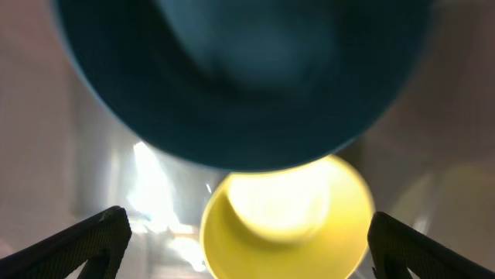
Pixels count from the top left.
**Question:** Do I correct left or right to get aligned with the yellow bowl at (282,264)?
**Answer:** right

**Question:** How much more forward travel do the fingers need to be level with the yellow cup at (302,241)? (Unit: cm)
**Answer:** 9.2cm

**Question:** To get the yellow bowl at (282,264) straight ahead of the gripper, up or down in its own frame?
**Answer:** down

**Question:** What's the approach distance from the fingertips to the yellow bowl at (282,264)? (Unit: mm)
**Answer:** 77mm

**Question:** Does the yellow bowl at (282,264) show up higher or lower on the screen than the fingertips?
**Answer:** lower

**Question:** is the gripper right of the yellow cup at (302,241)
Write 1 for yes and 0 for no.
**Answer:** 0

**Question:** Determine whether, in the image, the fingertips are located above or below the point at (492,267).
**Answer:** above

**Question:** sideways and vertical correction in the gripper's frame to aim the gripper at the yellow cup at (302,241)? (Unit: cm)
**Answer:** 5.0cm right, then 10.3cm down

